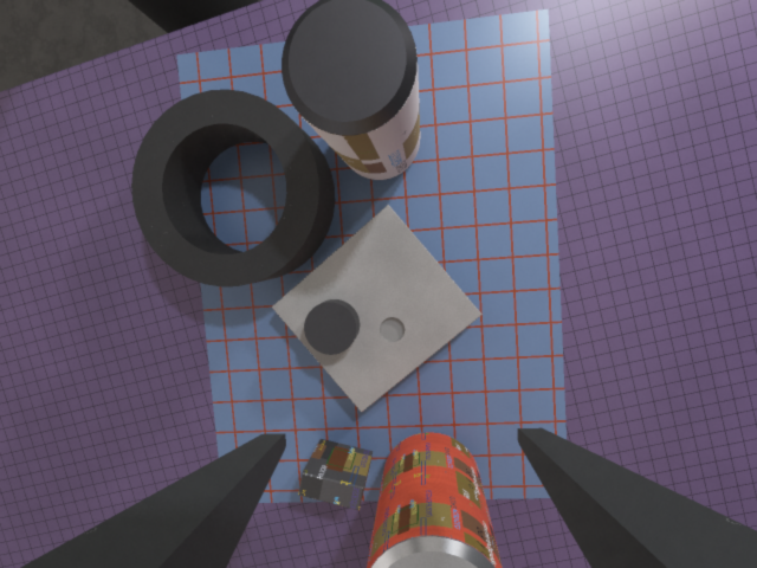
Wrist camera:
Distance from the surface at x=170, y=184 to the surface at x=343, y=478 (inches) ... 8.2 inches
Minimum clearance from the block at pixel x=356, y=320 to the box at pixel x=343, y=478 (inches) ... 1.3 inches
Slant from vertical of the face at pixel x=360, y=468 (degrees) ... 0°
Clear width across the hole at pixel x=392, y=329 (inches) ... 0.6 inches
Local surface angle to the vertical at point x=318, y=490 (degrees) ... 90°
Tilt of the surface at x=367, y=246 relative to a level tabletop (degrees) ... 0°
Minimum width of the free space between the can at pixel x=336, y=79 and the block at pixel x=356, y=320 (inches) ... 0.7 inches
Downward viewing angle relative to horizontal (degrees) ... 83°
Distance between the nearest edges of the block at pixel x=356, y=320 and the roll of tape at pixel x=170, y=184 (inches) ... 0.4 inches
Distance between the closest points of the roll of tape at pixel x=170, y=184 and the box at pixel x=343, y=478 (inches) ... 4.6 inches
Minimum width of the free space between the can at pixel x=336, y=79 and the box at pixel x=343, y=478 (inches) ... 7.2 inches
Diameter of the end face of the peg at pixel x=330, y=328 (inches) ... 1.3 inches
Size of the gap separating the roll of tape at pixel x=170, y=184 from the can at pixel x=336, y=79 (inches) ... 0.5 inches
